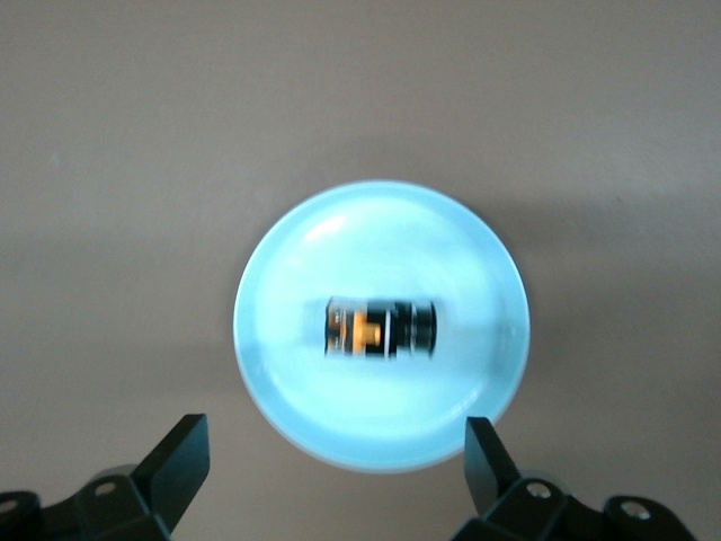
fingers to the light blue plate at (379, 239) forward along the approach axis = 12.0 centimeters
TCP line-up move for the light blue plate = 2.0 centimeters right / 7.5 centimeters up
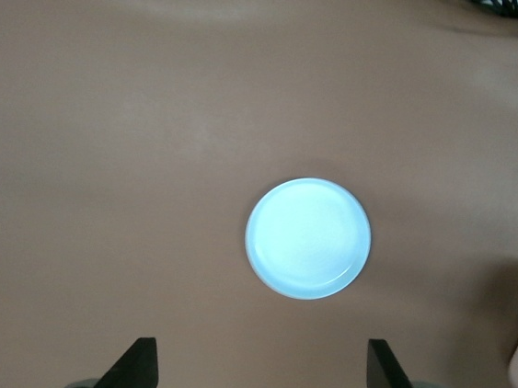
fingers to the light blue plate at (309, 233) forward along the approach axis = 38.8 centimeters
TCP line-up move for the light blue plate = 4.8 centimeters right / 1.4 centimeters up
